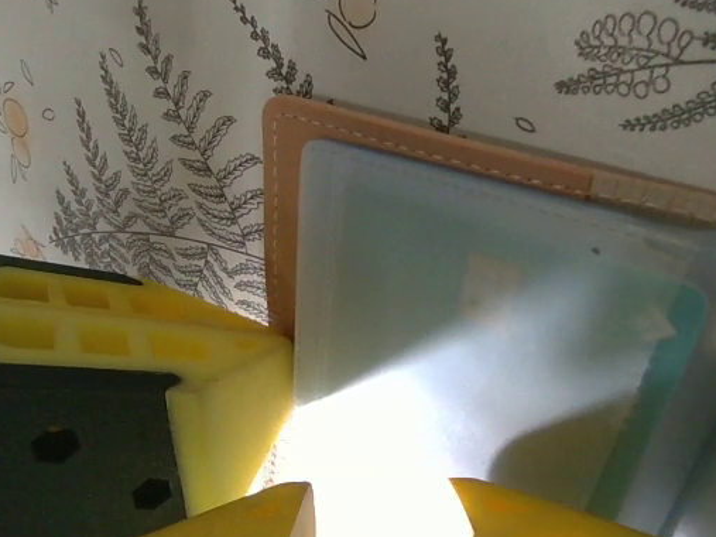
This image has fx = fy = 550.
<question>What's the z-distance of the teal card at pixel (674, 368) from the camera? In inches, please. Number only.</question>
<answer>2.7</answer>
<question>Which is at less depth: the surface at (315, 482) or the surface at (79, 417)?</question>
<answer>surface at (79, 417)</answer>
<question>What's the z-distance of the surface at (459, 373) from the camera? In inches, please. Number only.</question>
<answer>3.4</answer>
